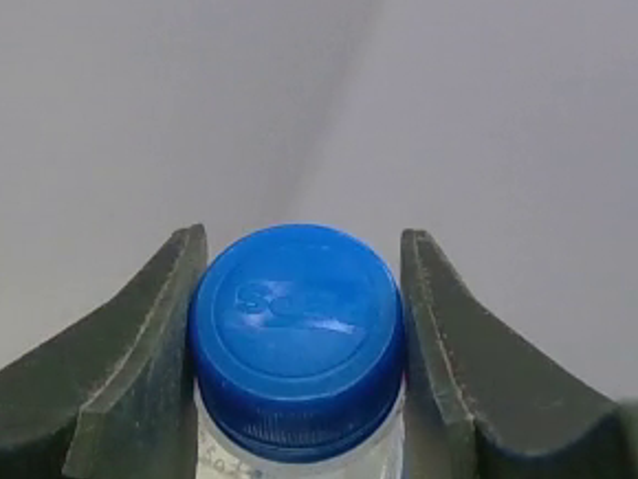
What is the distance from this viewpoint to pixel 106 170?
2.456 feet

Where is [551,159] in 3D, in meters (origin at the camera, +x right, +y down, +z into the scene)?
(0.195, -0.068, 0.717)

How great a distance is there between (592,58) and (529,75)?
2.06 inches

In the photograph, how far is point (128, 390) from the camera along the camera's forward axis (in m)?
0.088

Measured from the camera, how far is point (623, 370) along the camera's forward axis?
0.747 m

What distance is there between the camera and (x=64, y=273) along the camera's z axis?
0.804 meters

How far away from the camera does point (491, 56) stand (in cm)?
69.1

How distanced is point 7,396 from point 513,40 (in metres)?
0.653

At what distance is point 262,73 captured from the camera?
71.3cm

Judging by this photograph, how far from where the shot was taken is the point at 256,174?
0.754m

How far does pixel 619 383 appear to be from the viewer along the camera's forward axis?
2.457 feet

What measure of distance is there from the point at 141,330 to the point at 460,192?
2.174 ft

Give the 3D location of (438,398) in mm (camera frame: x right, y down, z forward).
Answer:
(11, 15, 81)

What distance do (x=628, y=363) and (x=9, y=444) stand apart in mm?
744

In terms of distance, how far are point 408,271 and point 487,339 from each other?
0.027 m

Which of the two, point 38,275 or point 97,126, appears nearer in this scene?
point 97,126

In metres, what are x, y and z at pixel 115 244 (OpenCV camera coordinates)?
(-0.189, 0.003, 0.815)

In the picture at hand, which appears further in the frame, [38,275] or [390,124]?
[38,275]

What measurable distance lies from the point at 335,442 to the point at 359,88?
24.04 inches

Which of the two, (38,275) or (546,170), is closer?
(546,170)

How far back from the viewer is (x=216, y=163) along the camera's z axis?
75.0 centimetres
